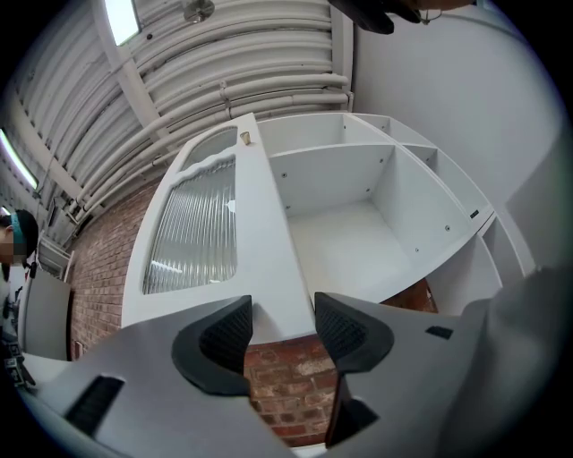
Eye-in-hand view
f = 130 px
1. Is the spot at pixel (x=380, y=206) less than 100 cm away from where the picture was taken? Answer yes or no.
Yes
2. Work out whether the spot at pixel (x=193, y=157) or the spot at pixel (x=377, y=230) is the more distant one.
When the spot at pixel (x=193, y=157) and the spot at pixel (x=377, y=230) are compared by camera distance, the farther is the spot at pixel (x=377, y=230).
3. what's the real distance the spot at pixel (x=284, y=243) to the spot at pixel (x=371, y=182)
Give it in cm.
The 3D distance between the spot at pixel (x=284, y=243) and the spot at pixel (x=371, y=182) comes to 46.8 cm.
